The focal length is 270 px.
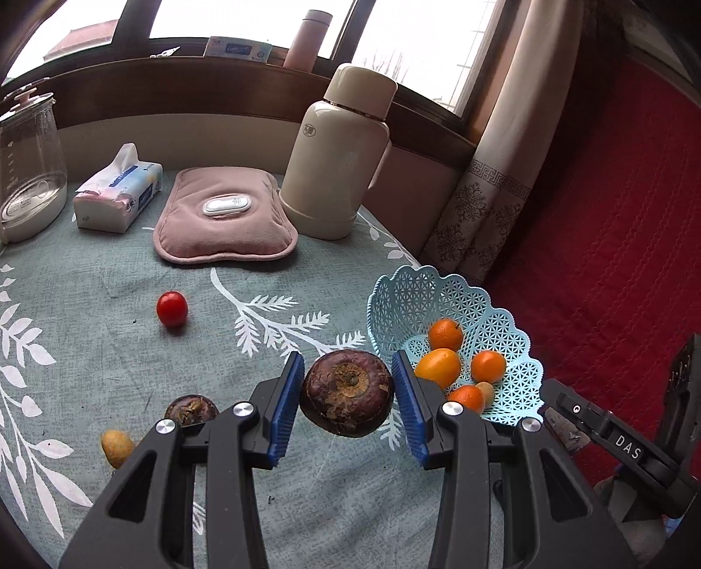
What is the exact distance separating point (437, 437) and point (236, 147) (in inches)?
22.28

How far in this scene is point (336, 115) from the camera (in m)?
0.279

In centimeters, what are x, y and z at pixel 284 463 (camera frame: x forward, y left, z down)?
(15.3, 4.3, 11.9)

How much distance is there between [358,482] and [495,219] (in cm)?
91.4

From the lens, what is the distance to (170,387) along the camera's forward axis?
0.160 m

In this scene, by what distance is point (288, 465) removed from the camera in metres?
0.153

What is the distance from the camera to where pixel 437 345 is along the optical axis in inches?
10.51

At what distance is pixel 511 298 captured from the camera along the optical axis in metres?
0.916

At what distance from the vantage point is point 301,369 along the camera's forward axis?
110 mm

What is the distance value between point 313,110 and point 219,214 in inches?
6.98

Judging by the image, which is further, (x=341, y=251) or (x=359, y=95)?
(x=341, y=251)

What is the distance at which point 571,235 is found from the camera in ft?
2.321

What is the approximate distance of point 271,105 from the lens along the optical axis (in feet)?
1.406

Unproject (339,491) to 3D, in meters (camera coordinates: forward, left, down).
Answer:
(0.150, 0.006, 0.141)

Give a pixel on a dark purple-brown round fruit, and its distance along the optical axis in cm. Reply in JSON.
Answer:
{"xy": [346, 393], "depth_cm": 9.8}

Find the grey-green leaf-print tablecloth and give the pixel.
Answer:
(110, 350)

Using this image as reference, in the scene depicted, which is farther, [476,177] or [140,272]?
[476,177]

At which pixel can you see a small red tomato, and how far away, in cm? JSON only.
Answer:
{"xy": [172, 308], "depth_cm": 18.7}

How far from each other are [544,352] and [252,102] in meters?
1.165

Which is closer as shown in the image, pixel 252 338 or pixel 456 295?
pixel 252 338
